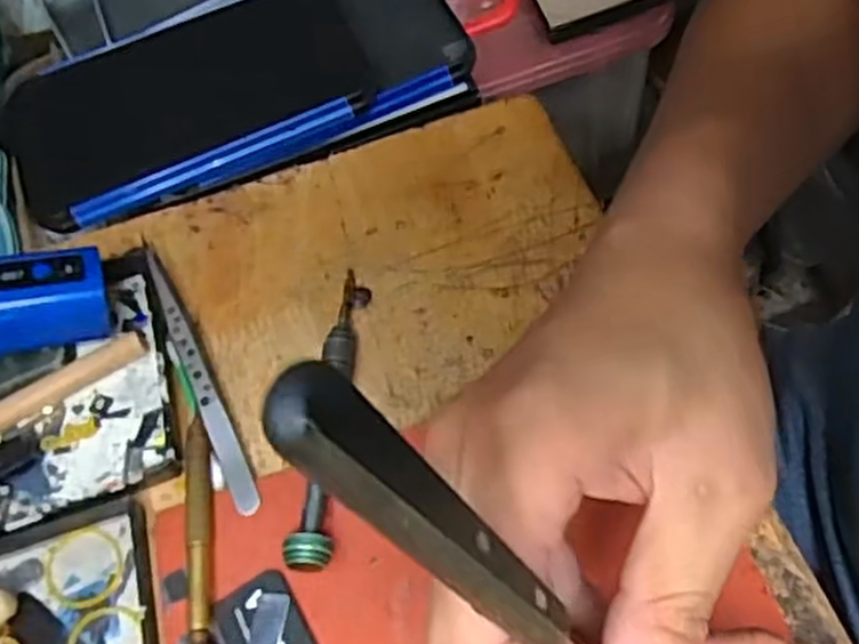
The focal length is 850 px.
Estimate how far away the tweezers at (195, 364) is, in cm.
34.7
